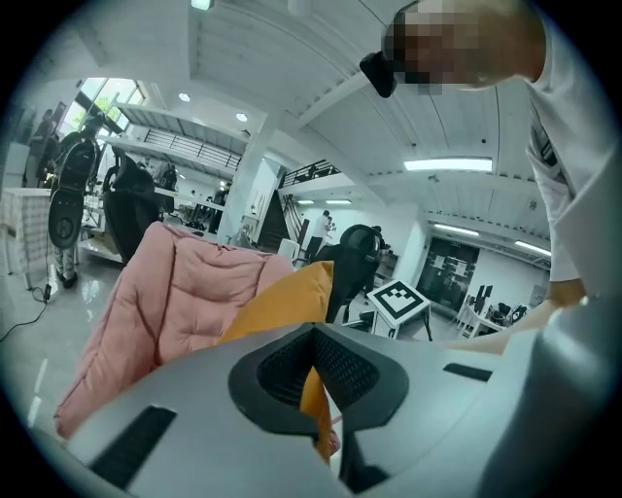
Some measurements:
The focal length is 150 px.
Looking at this photo, what's the depth of point [269, 131]? Answer: roughly 6.0 feet
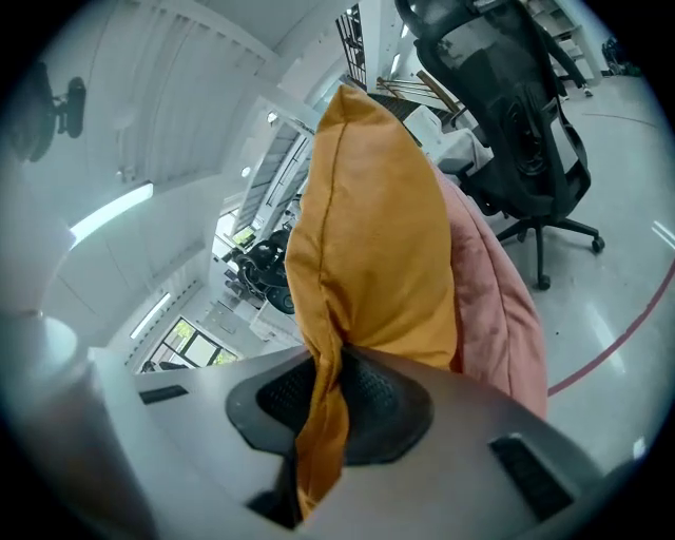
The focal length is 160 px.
Looking at this photo, what's the depth of point [235, 325]? Answer: roughly 13.3 feet
